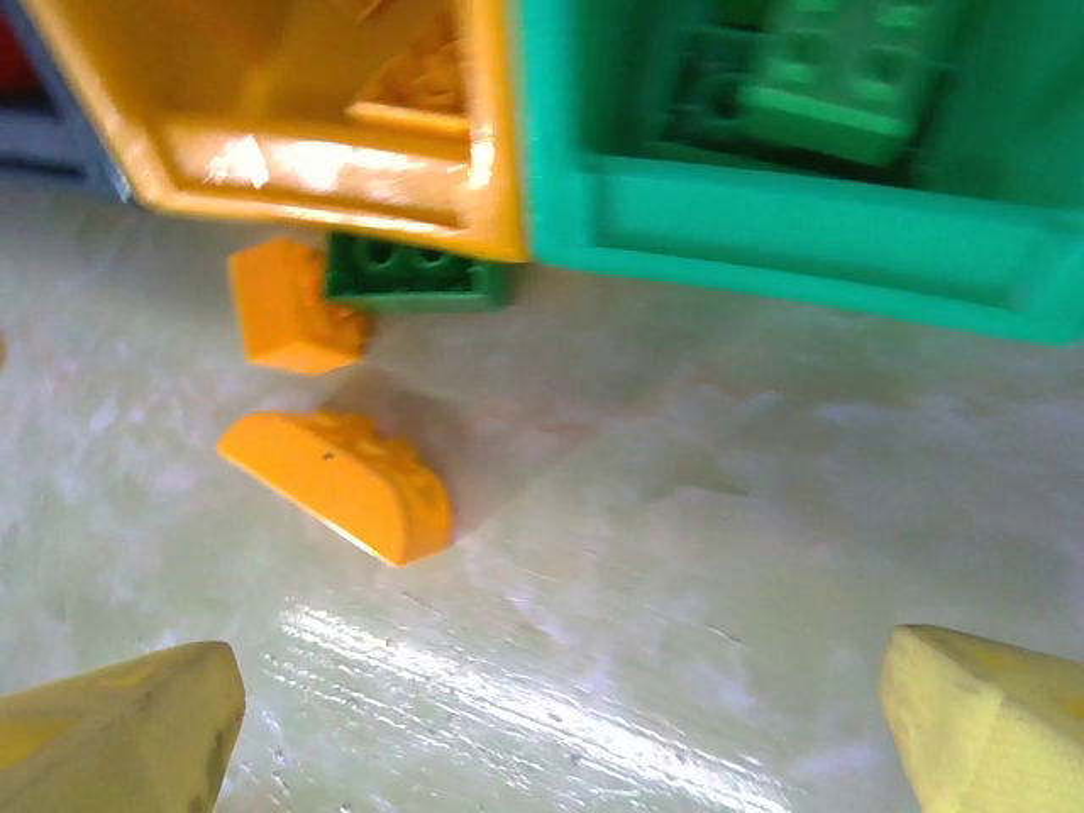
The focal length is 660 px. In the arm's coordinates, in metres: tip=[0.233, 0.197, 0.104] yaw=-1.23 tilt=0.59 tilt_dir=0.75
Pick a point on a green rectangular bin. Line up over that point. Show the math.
Green rectangular bin: at (796, 221)
Going straight down, the gripper lands at: (644, 572)
Error right in the picture ≈ 0.040 m
Error up in the picture ≈ 0.078 m
Picture right, in the arm's axes = (cos(yaw), sin(yaw)) = (cos(-1.23), sin(-1.23)) = (0.334, -0.942)
Picture up, in the arm's axes = (-sin(yaw), cos(yaw)) = (0.942, 0.334)
Move = error right × picture right + error up × picture up = 0.040 × (0.334, -0.942) + 0.078 × (0.942, 0.334) = (0.087, -0.012) m
New position = tip + move = (0.233, 0.197) + (0.087, -0.012) = (0.320, 0.185) m
Length of the move = √(0.087² + (-0.012)²) = 0.088 m
Lined up to begin with (within 0.02 m)? 0.088 ≥ 0.02, so no
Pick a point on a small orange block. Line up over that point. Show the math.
Small orange block: at (292, 305)
Going straight down, the gripper lands at: (644, 572)
Error right in the picture ≈ -0.088 m
Error up in the picture ≈ 0.074 m
Picture right, in the arm's axes = (cos(yaw), sin(yaw)) = (cos(-1.23), sin(-1.23)) = (0.334, -0.942)
Picture up, in the arm's axes = (-sin(yaw), cos(yaw)) = (0.942, 0.334)
Move = error right × picture right + error up × picture up = -0.088 × (0.334, -0.942) + 0.074 × (0.942, 0.334) = (0.040, 0.108) m
New position = tip + move = (0.233, 0.197) + (0.040, 0.108) = (0.273, 0.305) m
Length of the move = √(0.040² + 0.108²) = 0.115 m
Lined up to begin with (within 0.02 m)? 0.115 ≥ 0.02, so no
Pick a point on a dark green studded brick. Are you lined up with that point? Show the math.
Dark green studded brick: at (415, 271)
Going straight down, the gripper lands at: (644, 572)
Error right in the picture ≈ -0.056 m
Error up in the picture ≈ 0.084 m
Picture right, in the arm's axes = (cos(yaw), sin(yaw)) = (cos(-1.23), sin(-1.23)) = (0.334, -0.942)
Picture up, in the arm's axes = (-sin(yaw), cos(yaw)) = (0.942, 0.334)
Move = error right × picture right + error up × picture up = -0.056 × (0.334, -0.942) + 0.084 × (0.942, 0.334) = (0.060, 0.081) m
New position = tip + move = (0.233, 0.197) + (0.060, 0.081) = (0.293, 0.278) m
Length of the move = √(0.060² + 0.081²) = 0.101 m
Lined up (within 0.02 m)? 0.101 ≥ 0.02, so no
